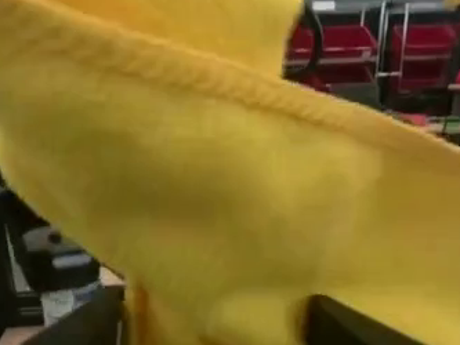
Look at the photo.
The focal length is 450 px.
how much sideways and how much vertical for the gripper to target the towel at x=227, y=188 0.0cm to the right / 3.2cm up
